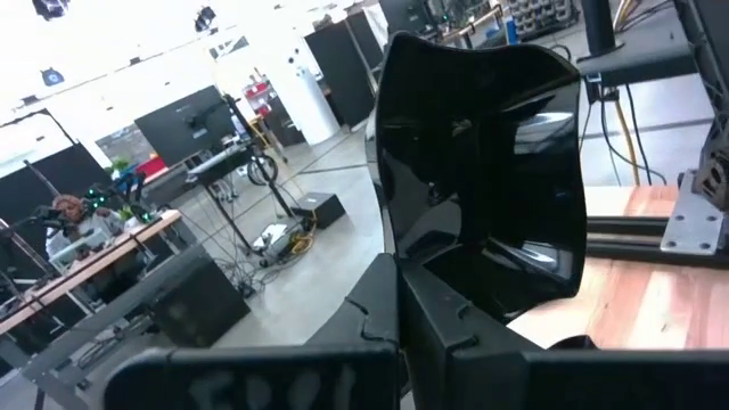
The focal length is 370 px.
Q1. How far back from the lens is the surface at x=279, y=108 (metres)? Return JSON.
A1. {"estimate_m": 5.53}

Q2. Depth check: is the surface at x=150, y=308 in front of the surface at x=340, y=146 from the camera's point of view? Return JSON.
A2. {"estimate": true}

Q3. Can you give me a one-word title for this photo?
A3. Workshop

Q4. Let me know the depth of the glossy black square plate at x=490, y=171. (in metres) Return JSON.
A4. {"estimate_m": 0.15}

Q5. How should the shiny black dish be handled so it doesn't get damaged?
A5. Grip it gently but securely by its rim, and lower it slowly onto a flat surface.

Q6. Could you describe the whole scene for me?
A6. The view is tilted, showing a bright room with a pale floor, workbenches, monitors, cables and assorted equipment. In the foreground, dark gripper fingers hold a shiny black dish with wavy edges above a light wooden surface. Someone appears to be at a bench on the left.

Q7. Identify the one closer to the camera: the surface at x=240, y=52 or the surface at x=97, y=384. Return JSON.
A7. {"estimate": "surface at x=97, y=384"}

